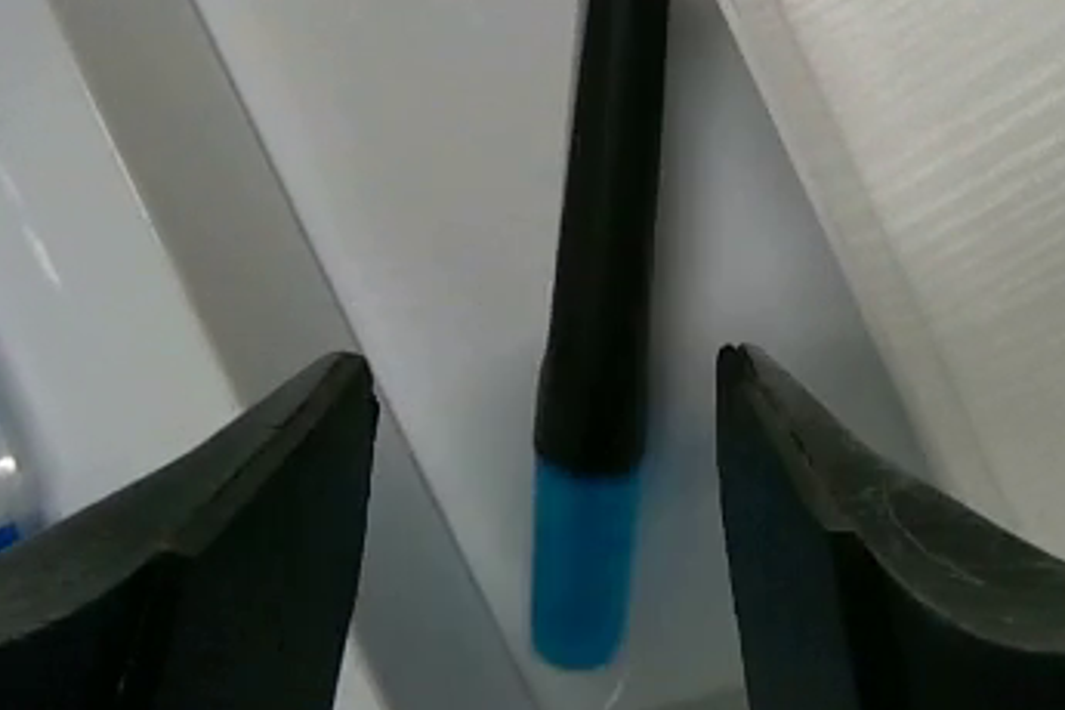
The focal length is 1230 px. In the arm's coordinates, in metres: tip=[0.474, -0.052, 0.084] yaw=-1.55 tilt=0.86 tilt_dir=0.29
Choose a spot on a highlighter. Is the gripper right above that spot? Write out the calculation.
Highlighter: at (591, 424)
Spot straight below the gripper: (608, 338)
Gap right in the picture ≈ -0.002 m
Gap up in the picture ≈ -0.012 m
Picture right, in the arm's axes = (cos(yaw), sin(yaw)) = (cos(-1.55), sin(-1.55)) = (0.021, -1.000)
Picture up, in the arm's axes = (-sin(yaw), cos(yaw)) = (1.000, 0.021)
Move = gap right × picture right + gap up × picture up = -0.002 × (0.021, -1.000) + (-0.012) × (1.000, 0.021) = (-0.012, 0.002) m
Goal = tip + move = (0.474, -0.052) + (-0.012, 0.002) = (0.462, -0.050) m
Length of the move = √((-0.012)² + 0.002²) = 0.012 m
Lined up (within 0.02 m)? 0.012 < 0.02, so yes
